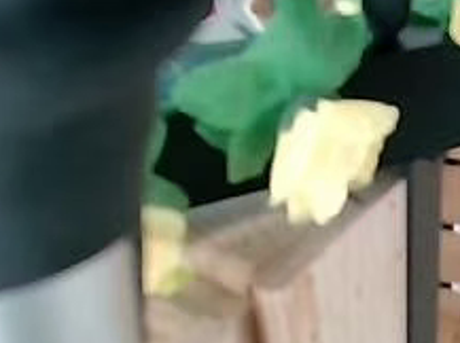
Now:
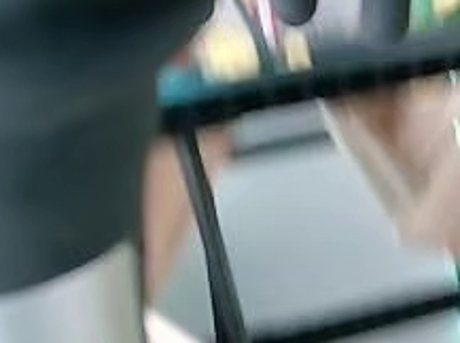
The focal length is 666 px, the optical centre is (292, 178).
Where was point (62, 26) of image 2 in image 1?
on the gripper
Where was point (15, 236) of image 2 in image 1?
on the gripper
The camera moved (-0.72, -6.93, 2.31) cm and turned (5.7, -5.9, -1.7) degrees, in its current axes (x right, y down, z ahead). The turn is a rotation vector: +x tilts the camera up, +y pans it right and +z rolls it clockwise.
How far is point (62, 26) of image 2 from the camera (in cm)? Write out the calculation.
In image 1: it moves with the camera, so can't triangulate
Depth by eye ≈ 5.5 cm
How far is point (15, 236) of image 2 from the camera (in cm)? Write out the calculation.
In image 1: it moves with the camera, so can't triangulate
Depth by eye ≈ 6.6 cm
